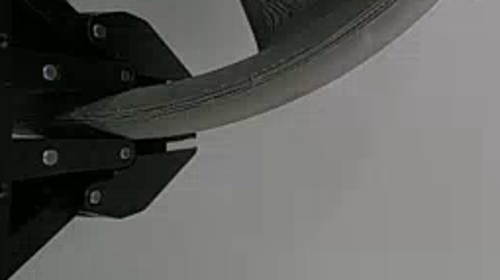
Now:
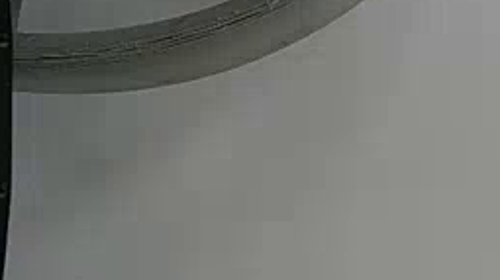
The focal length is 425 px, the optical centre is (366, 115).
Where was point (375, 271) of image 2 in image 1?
out of view
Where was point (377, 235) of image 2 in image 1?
[363, 273]
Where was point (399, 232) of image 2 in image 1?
[384, 271]
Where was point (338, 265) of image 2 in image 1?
out of view
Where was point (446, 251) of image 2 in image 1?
out of view
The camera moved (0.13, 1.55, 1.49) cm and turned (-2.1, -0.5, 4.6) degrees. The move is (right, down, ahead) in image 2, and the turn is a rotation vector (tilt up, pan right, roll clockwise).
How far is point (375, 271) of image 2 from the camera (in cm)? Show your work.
Same point in image 1: out of view, so can't triangulate
Estimated depth ~ 21.8 cm
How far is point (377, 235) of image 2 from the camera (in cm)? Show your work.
Same point in image 1: (363, 273)
Lens distortion: small
Without the rotation = (363, 273) rotated by (2.1, 0.5, -4.6) degrees = (379, 255)
Parallax in y = 255 - 235 = 20 px
Pixels from centre = 255 - 115 = 140 px
Depth = (focal length * move down - pixels from centre * move ahead) / parallax = (425 * 1.55 - 140 * 1.49) / 20 = (658.75 - 208.6) / 20 = 450.15 / 20 = 22.5 cm
